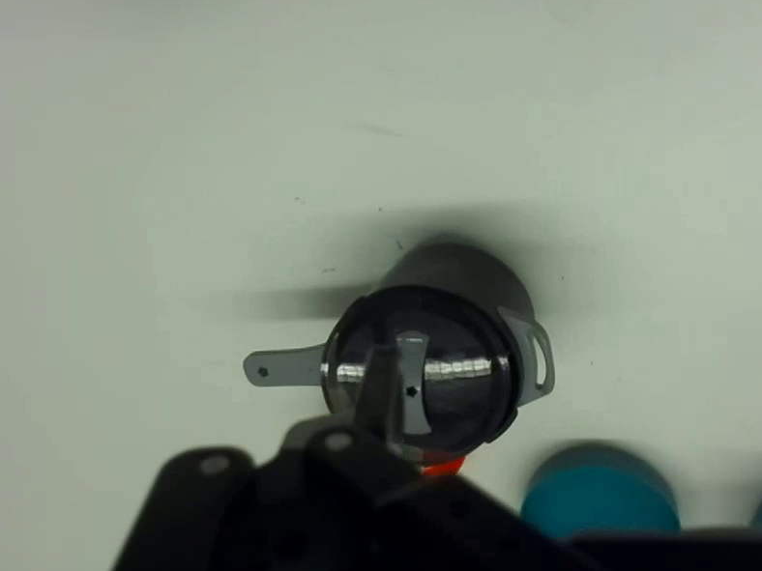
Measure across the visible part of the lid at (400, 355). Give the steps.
Real size ≈ 11.4 cm
Endpoints: (340, 322), (509, 417)
Size in pixels = sqrt((509 - 340)^2 + (417 - 322)^2) = 194 px
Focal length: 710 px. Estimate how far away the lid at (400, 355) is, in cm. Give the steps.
Distance from the camera = focal length * real size / size in pixels = 710 * 11.4 / 194 = 41.7 cm
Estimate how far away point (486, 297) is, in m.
0.409
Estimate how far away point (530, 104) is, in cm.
43.2
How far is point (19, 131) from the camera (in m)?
0.507
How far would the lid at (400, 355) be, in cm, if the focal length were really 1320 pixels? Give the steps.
Distance from the camera = focal length * real size / size in pixels = 1320 * 11.4 / 194 = 77.6 cm
